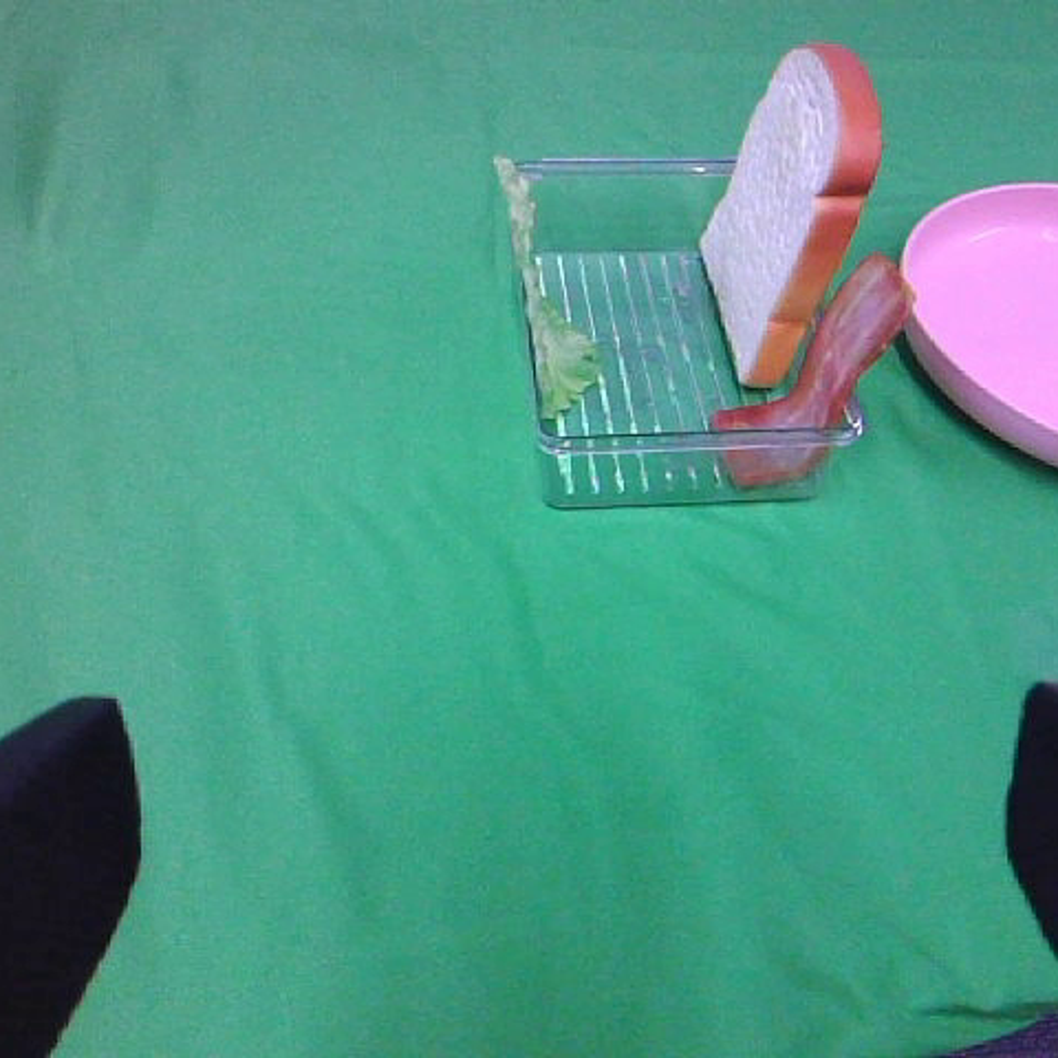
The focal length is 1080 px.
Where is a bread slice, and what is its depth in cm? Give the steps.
Location: (785, 219)
Endpoints: (730, 347), (853, 54)
Apparent size = sqrt((853 - 730)^2 + (347 - 54)^2) = 318 px
Actual size ≈ 13.7 cm
Depth = focal length * actual size / apparent size = 1080 * 13.7 / 318 = 46.5 cm
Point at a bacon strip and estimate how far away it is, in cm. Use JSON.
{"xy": [869, 309], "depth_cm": 44.1}
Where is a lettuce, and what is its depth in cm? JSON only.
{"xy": [565, 353], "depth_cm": 51.9}
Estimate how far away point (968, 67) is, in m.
0.74
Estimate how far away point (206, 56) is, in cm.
67.7
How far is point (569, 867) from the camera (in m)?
0.36
